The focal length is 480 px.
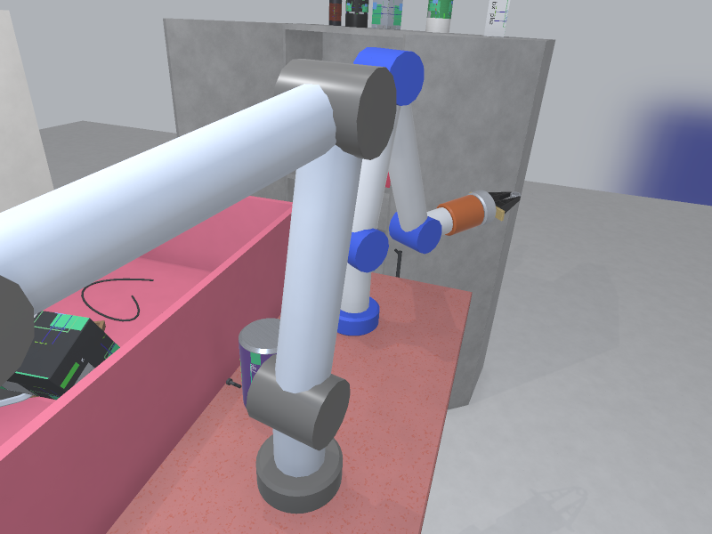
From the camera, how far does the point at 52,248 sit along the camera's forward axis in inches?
9.71

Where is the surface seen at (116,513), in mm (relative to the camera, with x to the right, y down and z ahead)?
(-243, 250, 481)

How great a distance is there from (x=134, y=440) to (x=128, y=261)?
287 millimetres

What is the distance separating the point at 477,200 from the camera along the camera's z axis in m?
0.94

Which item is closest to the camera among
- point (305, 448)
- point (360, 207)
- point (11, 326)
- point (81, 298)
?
point (11, 326)

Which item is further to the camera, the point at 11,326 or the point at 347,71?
the point at 347,71

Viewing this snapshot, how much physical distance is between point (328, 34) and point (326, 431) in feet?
5.38

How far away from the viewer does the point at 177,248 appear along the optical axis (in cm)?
94.9

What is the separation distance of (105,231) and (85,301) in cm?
65.6

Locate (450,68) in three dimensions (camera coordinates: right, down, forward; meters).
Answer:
(0.236, -0.493, 1.184)

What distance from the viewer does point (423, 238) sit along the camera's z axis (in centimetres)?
87.8

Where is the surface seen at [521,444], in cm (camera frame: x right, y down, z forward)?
(57.8, 62.1, 166.5)

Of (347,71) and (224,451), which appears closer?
(347,71)

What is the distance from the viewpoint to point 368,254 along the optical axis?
0.72 meters

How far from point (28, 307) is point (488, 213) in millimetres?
833

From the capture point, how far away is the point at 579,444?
1678 millimetres

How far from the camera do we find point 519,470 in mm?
1567

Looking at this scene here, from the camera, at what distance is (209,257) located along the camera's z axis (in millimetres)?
936

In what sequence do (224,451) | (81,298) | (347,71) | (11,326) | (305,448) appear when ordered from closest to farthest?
(11,326) → (347,71) → (305,448) → (224,451) → (81,298)

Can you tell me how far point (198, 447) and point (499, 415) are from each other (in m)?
1.46

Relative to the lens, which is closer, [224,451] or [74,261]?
[74,261]

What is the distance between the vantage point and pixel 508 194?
3.340ft
